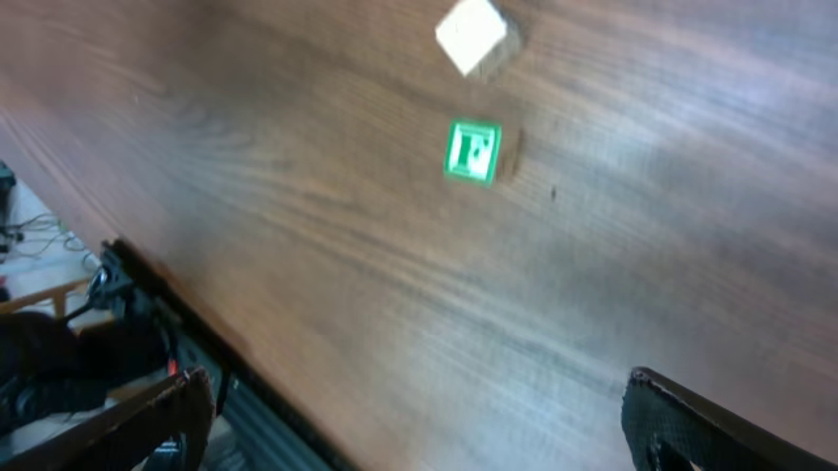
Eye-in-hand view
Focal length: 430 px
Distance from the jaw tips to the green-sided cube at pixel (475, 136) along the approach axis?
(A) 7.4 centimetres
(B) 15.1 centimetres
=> (B)
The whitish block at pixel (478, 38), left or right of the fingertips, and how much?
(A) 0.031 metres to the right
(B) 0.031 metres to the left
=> (A)
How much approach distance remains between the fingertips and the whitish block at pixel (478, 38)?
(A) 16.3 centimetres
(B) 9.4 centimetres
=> (A)
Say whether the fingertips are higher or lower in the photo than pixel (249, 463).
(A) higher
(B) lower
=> (A)
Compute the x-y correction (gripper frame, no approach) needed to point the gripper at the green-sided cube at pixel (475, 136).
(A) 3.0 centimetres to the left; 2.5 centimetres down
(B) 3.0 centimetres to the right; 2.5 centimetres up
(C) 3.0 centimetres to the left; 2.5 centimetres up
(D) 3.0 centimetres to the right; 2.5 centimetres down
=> (B)
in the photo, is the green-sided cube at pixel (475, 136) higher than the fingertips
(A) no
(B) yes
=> (B)
